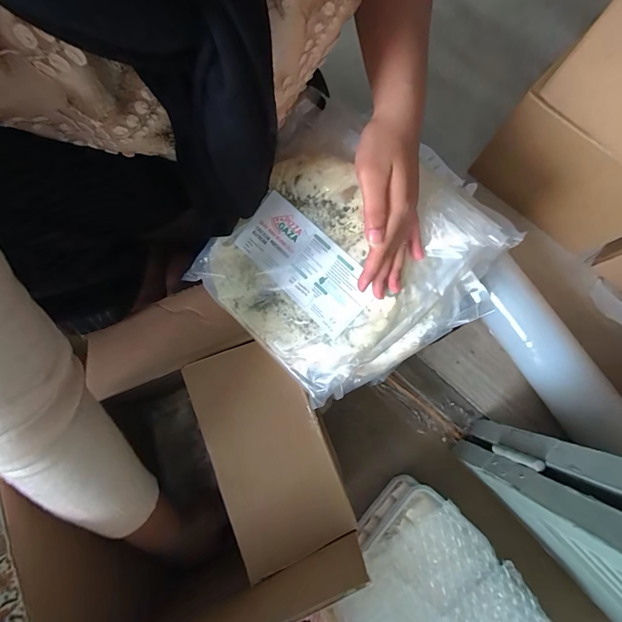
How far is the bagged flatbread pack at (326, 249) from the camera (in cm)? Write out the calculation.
Edge pixels: (288, 120), (484, 316)
Real span: about 29.3 cm
Span in the image = sqrt((484 - 288)^2 + (316 - 120)^2) = 277 px
Focal length: about 340 px
Distance = focal length * real span / span in the image = 340 * 29.3 / 277 = 36.0 cm
